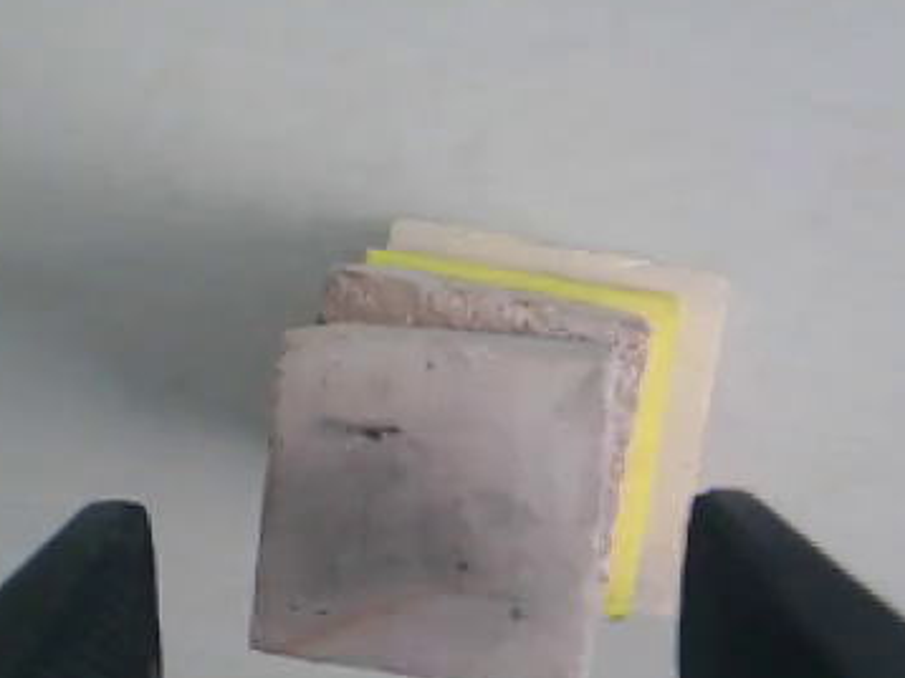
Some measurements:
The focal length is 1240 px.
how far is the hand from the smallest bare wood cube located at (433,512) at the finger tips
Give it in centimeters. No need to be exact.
2 cm
